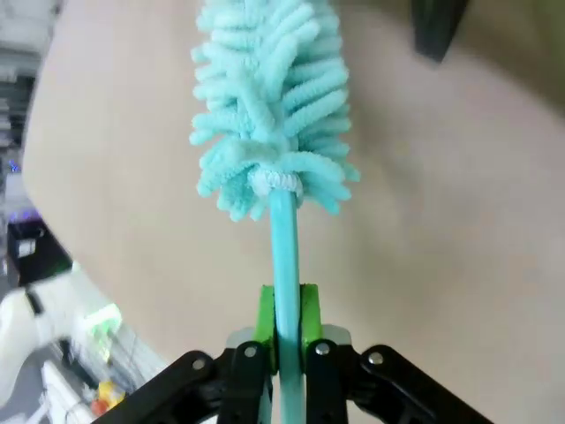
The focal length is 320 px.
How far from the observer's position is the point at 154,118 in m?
0.32

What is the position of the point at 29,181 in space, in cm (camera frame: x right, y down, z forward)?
(-48.7, -7.1, 47.5)

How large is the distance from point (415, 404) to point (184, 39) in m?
0.36

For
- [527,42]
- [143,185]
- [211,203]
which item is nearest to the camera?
[527,42]

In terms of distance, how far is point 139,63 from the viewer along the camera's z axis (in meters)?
0.32

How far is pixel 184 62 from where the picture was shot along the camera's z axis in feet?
0.97

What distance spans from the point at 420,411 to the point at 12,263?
216.8cm

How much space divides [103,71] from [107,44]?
0.04 m

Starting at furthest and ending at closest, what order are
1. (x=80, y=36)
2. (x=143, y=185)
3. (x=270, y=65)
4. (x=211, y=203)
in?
(x=80, y=36) → (x=143, y=185) → (x=211, y=203) → (x=270, y=65)

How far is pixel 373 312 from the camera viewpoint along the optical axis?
0.826ft

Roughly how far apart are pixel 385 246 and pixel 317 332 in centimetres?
15.2

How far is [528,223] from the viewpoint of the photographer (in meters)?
0.19

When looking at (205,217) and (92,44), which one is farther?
(92,44)

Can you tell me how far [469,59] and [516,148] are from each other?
0.08 m

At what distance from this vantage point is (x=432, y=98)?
21.1 cm

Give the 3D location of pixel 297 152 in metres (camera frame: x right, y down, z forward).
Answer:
(0.005, -0.024, 0.112)

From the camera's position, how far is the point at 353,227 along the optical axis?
0.822ft

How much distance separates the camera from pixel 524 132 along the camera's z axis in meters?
0.18

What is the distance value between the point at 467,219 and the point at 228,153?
19.0 centimetres

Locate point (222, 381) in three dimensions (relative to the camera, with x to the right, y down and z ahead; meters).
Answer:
(-0.018, 0.050, 0.088)

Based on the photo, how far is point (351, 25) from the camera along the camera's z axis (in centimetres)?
22.6

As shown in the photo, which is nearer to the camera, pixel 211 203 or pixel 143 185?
pixel 211 203
